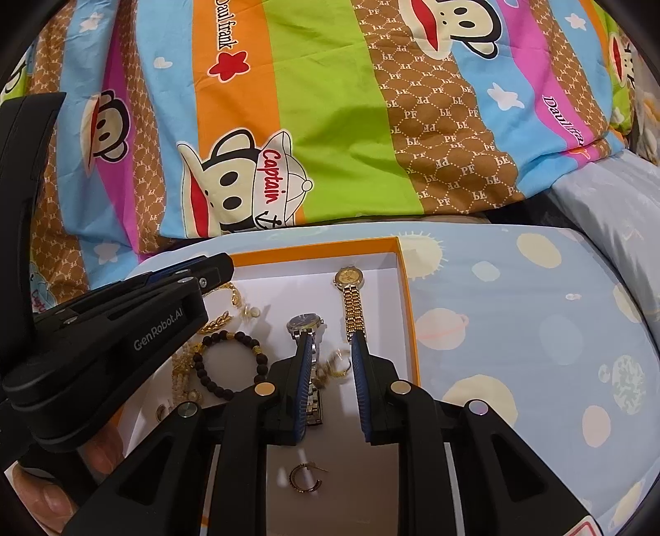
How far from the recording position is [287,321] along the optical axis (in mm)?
191

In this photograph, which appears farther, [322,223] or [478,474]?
[322,223]

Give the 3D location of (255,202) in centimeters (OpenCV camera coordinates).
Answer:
(-10.5, -10.4, 33.4)

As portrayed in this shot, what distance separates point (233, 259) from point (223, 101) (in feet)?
0.90

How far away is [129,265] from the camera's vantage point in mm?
431

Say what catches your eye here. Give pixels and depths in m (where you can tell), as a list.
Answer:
- gold watch (351, 297): 0.192 m
- small gold ring (340, 365)
- gold hoop earring (306, 478)
- dark bead bracelet (229, 363)
- box (406, 297): 0.156 m
- silver watch (305, 324): 0.178 m

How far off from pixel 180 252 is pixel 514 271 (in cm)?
40.6

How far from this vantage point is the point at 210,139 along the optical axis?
311mm

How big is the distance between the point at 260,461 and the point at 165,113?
465mm

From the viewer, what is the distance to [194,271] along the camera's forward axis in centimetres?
11.8

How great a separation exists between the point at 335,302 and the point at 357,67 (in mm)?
329

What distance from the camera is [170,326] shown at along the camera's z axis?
0.244 ft

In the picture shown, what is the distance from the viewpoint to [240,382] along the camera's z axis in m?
0.16

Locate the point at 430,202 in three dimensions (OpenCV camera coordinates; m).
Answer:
(0.127, -0.096, 0.301)

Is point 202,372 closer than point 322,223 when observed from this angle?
Yes

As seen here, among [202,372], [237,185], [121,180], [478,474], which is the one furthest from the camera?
[121,180]

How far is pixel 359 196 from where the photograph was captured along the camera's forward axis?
323 mm

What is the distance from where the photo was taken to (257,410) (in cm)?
6.7
